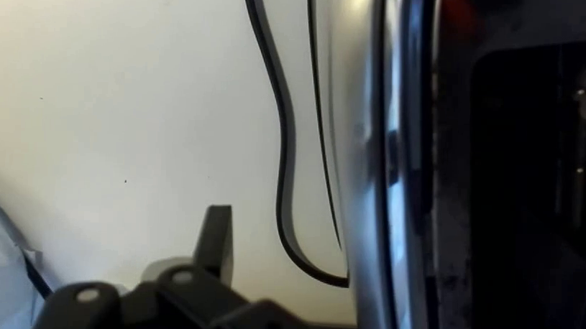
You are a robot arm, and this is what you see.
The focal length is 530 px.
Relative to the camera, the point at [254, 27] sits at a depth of thirty-two centimetres.
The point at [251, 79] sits thirty-four centimetres from the camera.
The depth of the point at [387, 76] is fourteen centimetres.
